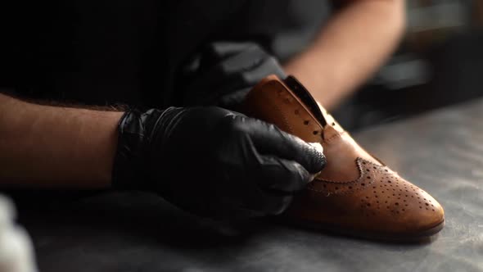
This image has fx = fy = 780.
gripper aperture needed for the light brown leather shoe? 3.5 inches
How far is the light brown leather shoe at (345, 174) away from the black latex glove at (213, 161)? 5.2 inches
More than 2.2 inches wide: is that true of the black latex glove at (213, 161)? Yes
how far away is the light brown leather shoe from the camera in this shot 28.3 inches
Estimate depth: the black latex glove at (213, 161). 26.0 inches
